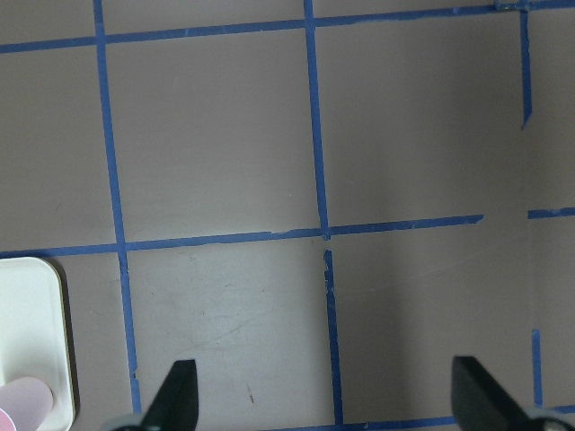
* **range to the surface at (307, 51):** 474 mm.
* **estimated 3D distance, the surface at (194, 118) to the surface at (41, 278):** 258 mm.
* **sensor-to-surface at (64, 321) distance:** 488 mm.
* **the surface at (219, 73) depth from viewpoint:** 475 mm.
* **the surface at (41, 278) depth (from camera):** 484 mm.
* **the surface at (321, 191) camera distance:** 484 mm.
